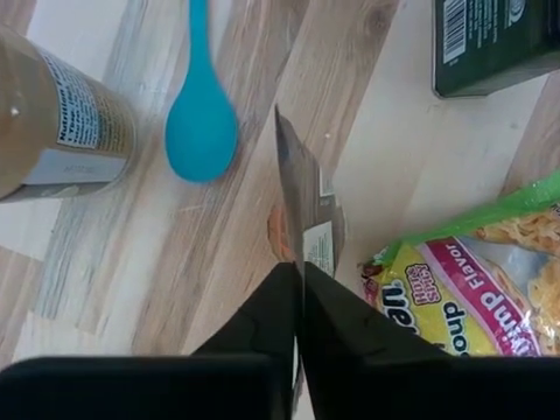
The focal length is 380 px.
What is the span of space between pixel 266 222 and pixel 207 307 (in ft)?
0.188

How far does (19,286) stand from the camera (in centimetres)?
20.0

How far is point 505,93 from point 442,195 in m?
0.062

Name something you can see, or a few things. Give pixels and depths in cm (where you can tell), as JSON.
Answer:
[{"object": "shrimp noodle bag", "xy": [483, 286], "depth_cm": 17.0}, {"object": "blue spoon", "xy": [201, 123], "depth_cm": 19.1}, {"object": "thin packet", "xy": [299, 193]}, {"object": "counter", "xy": [180, 268], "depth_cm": 20.3}]

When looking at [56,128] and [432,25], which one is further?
[432,25]

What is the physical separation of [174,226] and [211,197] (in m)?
0.026

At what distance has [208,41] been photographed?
0.637 ft

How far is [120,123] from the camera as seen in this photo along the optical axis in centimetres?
17.1

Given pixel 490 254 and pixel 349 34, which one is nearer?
pixel 490 254

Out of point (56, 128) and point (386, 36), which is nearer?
point (56, 128)

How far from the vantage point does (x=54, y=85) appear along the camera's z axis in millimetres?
114

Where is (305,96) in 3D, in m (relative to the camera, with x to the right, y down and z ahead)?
(0.013, -0.060, 0.199)

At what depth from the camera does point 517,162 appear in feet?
0.680

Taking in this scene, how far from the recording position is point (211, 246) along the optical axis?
8.00 inches

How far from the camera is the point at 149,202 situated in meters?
0.199

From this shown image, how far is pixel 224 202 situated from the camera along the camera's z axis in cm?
20.2

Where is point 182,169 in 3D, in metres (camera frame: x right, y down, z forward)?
(-0.049, -0.020, 0.186)

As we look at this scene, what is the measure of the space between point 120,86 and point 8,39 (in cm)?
10.1
